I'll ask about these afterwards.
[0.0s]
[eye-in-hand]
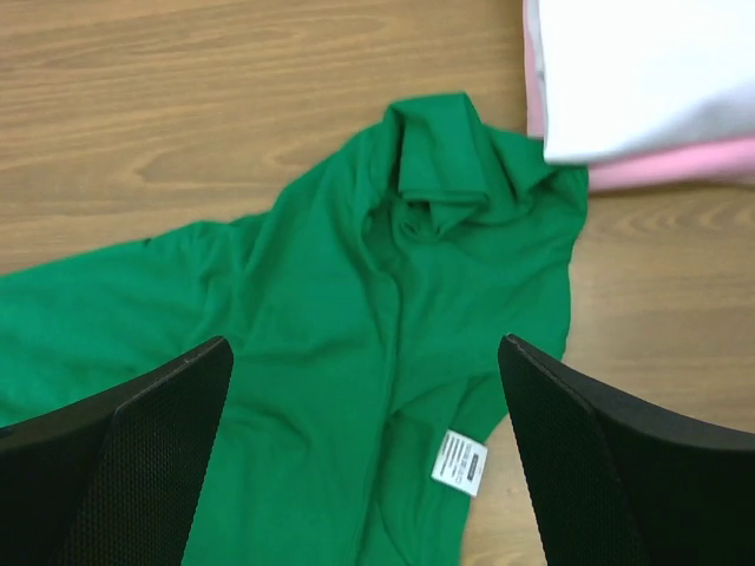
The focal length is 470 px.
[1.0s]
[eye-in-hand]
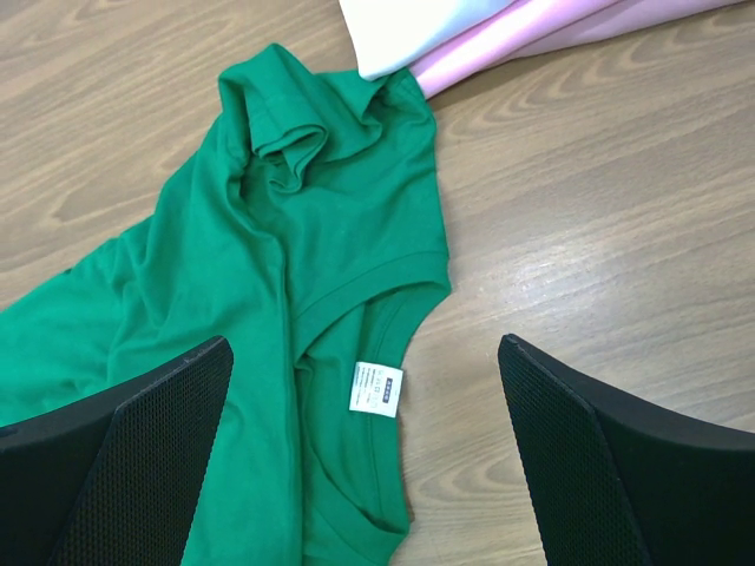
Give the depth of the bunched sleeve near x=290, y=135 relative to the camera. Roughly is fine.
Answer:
It's 28 cm away.
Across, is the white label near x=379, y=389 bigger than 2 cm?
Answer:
yes
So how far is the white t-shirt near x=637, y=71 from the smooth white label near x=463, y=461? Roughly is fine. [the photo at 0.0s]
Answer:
Looks like 24 cm.
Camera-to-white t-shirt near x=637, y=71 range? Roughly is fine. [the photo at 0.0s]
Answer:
It's roughly 24 cm from the lens.
